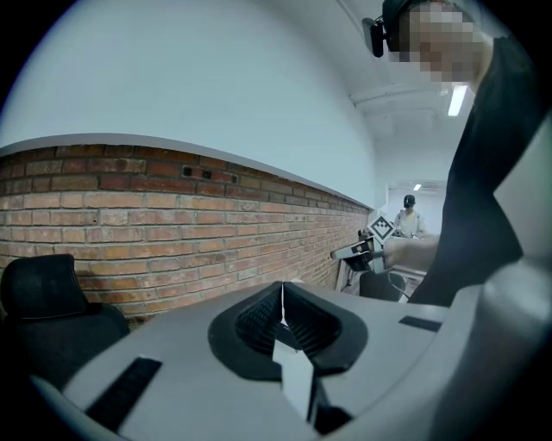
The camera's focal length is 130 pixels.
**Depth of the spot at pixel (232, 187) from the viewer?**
54.8cm.

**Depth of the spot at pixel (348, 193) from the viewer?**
115.8cm.

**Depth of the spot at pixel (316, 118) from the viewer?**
69.6cm.

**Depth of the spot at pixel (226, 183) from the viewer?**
52.9cm.

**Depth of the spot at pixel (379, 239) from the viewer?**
29.7cm.

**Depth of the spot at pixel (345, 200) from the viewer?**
147.6cm.

